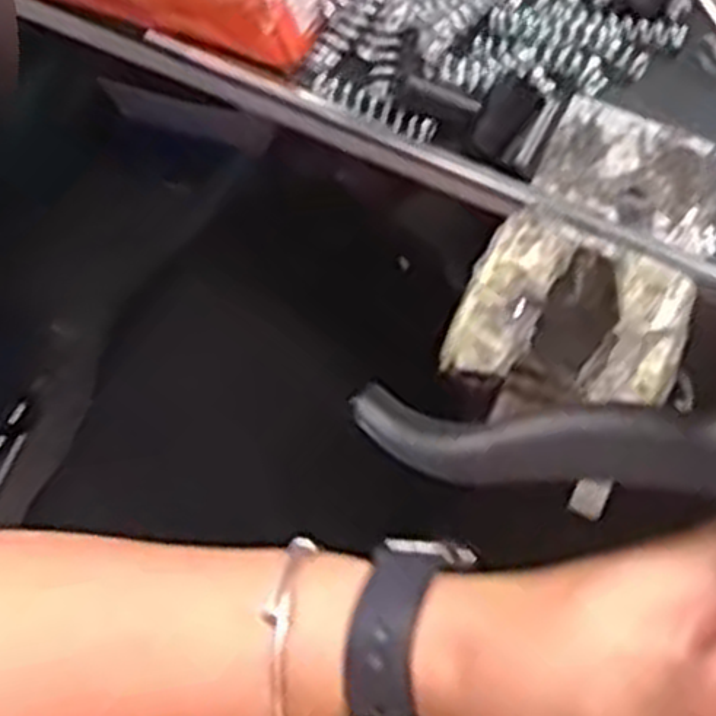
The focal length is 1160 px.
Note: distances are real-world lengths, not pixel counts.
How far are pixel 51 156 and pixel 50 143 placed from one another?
1.3 cm

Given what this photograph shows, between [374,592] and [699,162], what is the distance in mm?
210

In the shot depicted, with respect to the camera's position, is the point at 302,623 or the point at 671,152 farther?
the point at 671,152

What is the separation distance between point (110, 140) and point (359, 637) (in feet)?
2.47

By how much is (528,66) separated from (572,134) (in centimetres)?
3.3

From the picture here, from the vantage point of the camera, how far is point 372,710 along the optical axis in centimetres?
33.5

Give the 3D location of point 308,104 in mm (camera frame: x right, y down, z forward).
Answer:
(-21, -106, 480)

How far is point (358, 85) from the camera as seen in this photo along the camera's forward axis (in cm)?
46.7

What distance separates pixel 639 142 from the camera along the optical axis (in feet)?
1.45

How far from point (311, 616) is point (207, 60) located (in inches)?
9.64

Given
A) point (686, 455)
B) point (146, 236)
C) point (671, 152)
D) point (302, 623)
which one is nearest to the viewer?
point (686, 455)

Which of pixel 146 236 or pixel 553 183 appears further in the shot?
pixel 146 236

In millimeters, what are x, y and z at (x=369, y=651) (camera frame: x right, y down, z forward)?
(4, 80, 337)

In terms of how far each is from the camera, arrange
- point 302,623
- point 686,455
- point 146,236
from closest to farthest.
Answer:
point 686,455
point 302,623
point 146,236

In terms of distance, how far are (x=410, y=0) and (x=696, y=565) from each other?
0.857 ft

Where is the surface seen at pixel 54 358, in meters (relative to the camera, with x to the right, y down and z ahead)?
(-0.271, -0.003, 1.091)

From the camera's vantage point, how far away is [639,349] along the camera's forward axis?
0.39 metres

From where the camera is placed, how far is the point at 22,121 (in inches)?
37.09

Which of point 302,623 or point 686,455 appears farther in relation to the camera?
point 302,623

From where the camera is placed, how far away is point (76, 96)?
96.3cm

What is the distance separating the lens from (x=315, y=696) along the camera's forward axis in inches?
13.58

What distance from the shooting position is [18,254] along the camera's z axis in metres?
1.01

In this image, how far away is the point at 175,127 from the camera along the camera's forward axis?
3.366 ft
